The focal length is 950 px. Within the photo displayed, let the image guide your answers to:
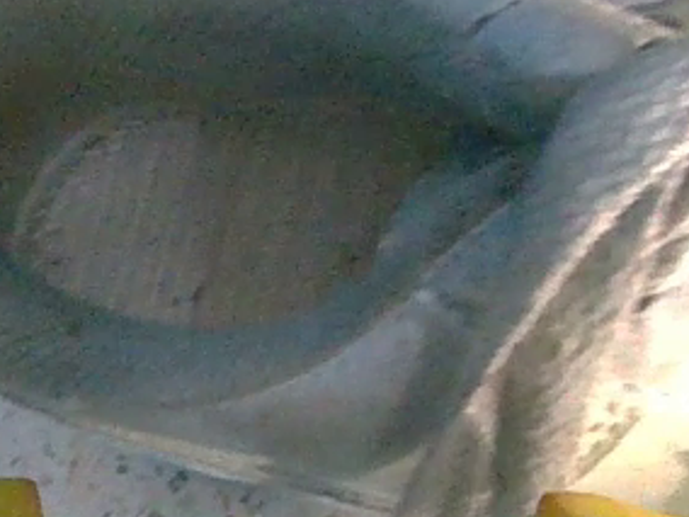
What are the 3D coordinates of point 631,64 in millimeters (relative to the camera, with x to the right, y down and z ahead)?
(24, -16, 80)

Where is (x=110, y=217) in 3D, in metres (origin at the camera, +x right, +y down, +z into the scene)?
(-0.050, -0.009, 0.199)

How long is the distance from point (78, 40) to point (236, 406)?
66mm

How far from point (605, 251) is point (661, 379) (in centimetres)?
1.5

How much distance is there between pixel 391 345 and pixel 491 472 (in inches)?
0.64

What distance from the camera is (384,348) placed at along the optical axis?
9.6 centimetres

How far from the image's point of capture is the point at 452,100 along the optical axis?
0.102 metres

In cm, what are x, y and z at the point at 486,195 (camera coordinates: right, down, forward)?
(1.3, -0.6, 9.0)

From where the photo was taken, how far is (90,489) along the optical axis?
0.195m

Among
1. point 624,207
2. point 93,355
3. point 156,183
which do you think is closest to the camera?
point 624,207

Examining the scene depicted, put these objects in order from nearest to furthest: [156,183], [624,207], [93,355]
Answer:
1. [624,207]
2. [93,355]
3. [156,183]

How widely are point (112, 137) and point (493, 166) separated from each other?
129 mm

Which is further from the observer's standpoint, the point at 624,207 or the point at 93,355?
the point at 93,355

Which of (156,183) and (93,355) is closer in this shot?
(93,355)

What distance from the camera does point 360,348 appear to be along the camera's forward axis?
96 mm

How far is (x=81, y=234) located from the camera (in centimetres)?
19.9

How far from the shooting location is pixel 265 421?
0.344 ft

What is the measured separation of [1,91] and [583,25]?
8.9cm

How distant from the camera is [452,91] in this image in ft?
0.330

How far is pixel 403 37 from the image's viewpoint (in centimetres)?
10.9

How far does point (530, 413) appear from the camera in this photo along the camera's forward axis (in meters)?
0.092
